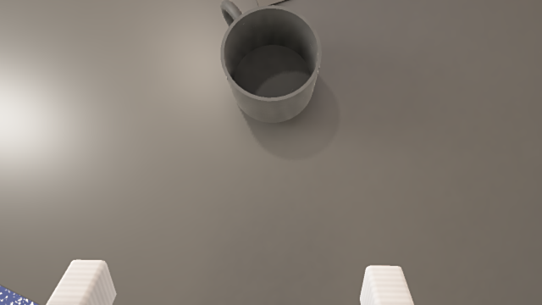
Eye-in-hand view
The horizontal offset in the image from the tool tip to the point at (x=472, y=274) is 20.1cm right.
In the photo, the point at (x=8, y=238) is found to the left of the gripper.
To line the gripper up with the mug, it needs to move 0.2cm right.
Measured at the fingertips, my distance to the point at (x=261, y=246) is 27.9cm.
